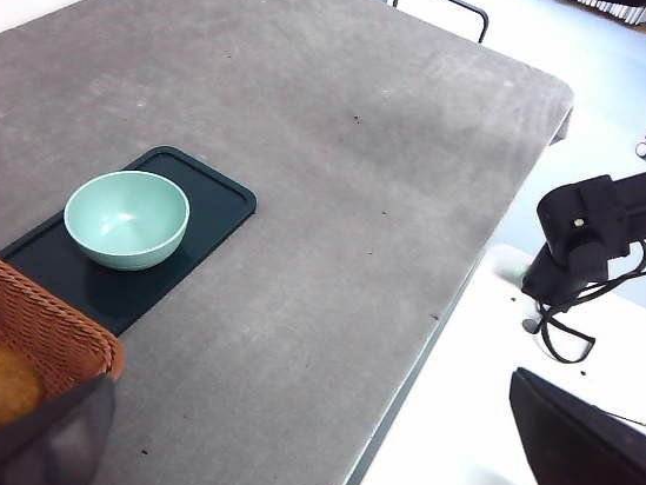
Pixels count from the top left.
<question>From the wrist camera view, how far is the basket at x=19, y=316 from the fingertips in centimetres?</question>
<answer>approx 44.6 cm</answer>
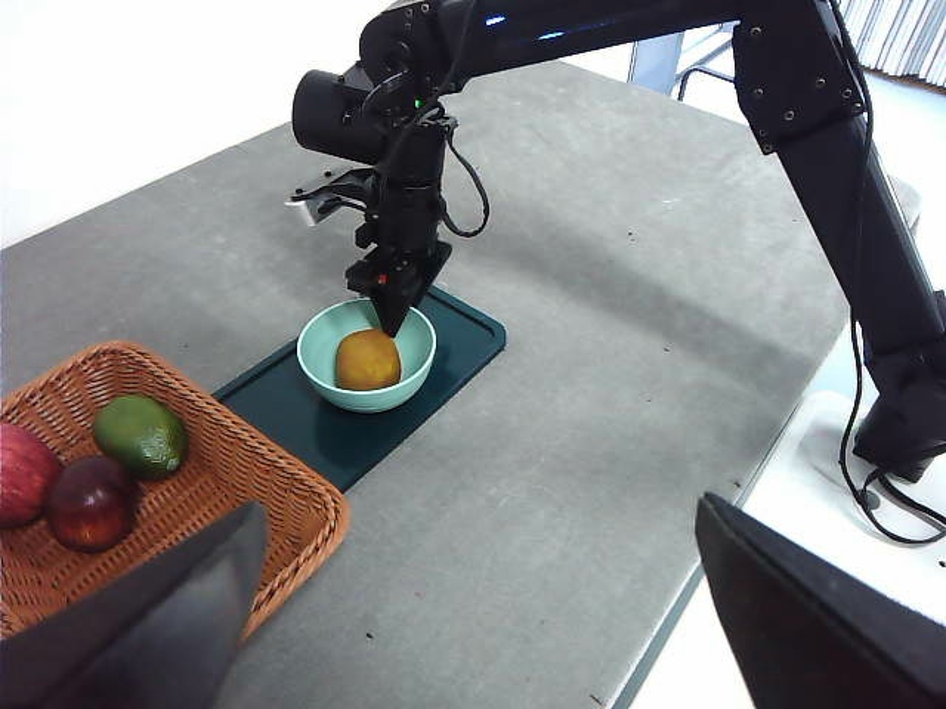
<question>From the wrist camera view, how far is the wicker basket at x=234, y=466 from the fingertips in centimetres?</question>
<answer>approx 44.8 cm</answer>
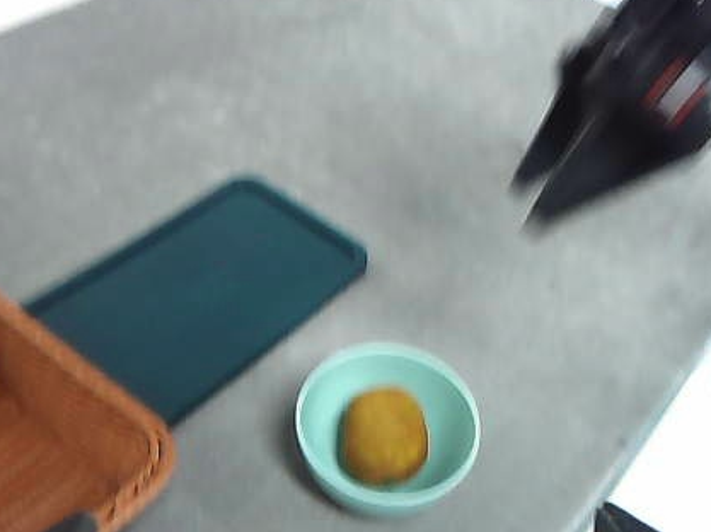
<question>From the wrist camera view, how far is the teal bowl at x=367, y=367 from the fingertips in centimetres?</question>
<answer>approx 42.0 cm</answer>
